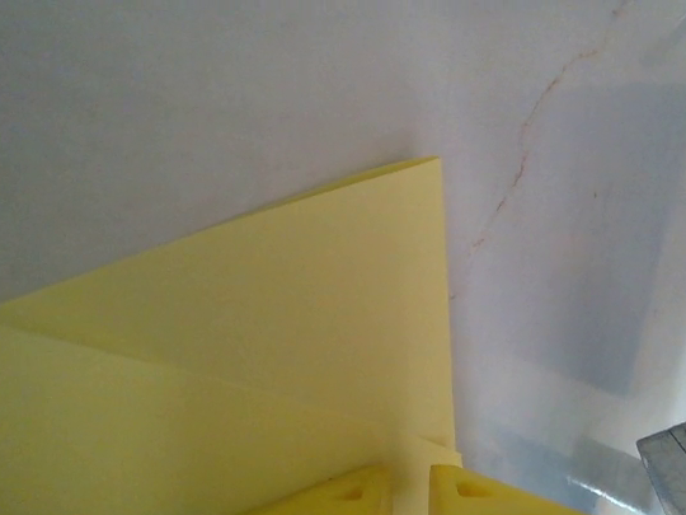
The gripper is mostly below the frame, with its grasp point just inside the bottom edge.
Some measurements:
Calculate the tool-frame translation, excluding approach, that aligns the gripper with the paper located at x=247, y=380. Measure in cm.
That's 2.2 cm left and 3.4 cm up.

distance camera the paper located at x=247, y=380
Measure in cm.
Depth: 6.6 cm.

